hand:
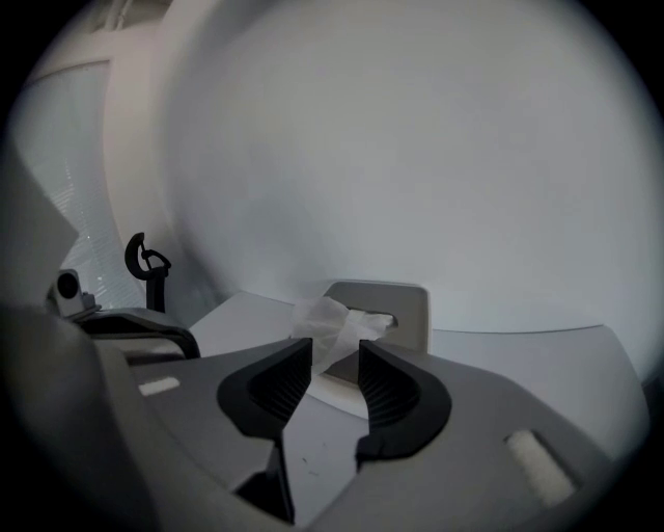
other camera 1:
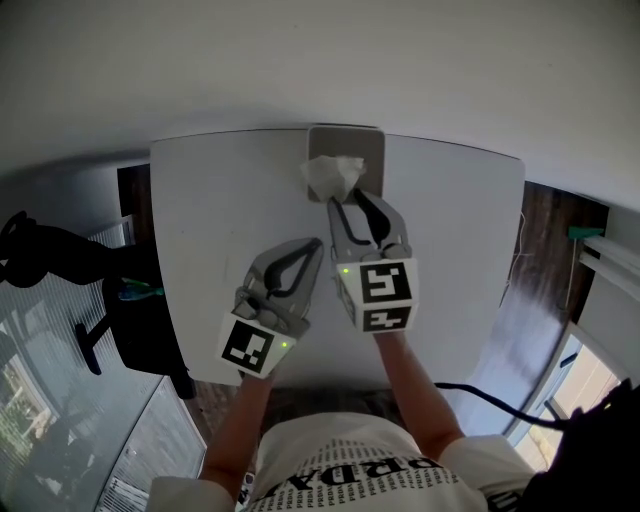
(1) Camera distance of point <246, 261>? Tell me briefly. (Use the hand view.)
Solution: About 13.5 in from the camera.
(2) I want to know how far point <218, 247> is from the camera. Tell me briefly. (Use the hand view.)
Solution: Somewhere near 15.5 in.
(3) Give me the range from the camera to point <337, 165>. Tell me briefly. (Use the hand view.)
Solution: It's 6.4 in away.
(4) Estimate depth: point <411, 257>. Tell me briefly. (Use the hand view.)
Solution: 6.9 in or so.
